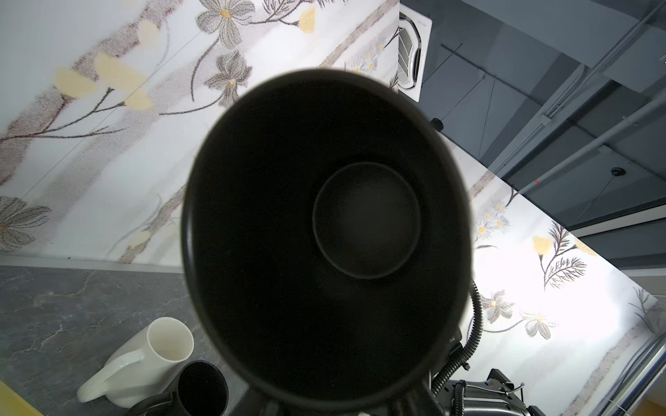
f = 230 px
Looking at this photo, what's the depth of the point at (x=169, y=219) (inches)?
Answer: 22.6 inches
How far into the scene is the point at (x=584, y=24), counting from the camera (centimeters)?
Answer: 169.2 centimeters
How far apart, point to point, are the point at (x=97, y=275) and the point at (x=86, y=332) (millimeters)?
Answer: 125 millimeters
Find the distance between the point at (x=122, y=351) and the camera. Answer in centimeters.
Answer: 35.1 centimeters
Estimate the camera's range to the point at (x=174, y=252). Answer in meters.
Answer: 0.649 meters
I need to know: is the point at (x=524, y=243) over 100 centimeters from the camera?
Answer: no
